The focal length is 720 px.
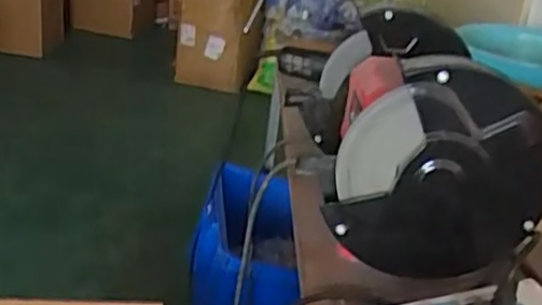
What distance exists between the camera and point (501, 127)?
720 mm

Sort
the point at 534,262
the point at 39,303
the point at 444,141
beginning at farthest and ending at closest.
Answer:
the point at 39,303, the point at 534,262, the point at 444,141

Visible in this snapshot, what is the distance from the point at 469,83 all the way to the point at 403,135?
0.252ft

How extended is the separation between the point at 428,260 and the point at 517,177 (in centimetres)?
12.4

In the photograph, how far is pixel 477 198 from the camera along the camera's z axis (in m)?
0.756

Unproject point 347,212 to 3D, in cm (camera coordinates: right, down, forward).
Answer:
(7.7, 6.2, 75.5)

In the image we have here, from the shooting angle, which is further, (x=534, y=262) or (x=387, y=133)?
(x=534, y=262)

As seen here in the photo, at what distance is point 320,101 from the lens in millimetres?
983

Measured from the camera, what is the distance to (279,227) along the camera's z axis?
186.5 centimetres

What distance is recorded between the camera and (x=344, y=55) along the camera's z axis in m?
1.037

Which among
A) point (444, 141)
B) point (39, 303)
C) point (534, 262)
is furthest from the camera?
point (39, 303)

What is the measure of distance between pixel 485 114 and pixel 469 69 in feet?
0.160

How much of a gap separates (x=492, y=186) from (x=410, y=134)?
107 millimetres

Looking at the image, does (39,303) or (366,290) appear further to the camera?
(39,303)

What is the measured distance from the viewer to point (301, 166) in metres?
0.787

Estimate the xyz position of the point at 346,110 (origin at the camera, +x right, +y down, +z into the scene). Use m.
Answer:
(0.097, -0.055, 0.961)

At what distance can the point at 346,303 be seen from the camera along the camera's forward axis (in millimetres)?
735

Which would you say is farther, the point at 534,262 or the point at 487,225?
the point at 534,262

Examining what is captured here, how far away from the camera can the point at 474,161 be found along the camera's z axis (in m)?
0.733

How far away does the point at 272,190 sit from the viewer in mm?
1772

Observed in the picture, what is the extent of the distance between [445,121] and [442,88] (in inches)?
1.24

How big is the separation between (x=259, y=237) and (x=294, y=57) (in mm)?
588

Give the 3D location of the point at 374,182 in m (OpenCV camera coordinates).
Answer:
(0.102, 0.030, 0.739)
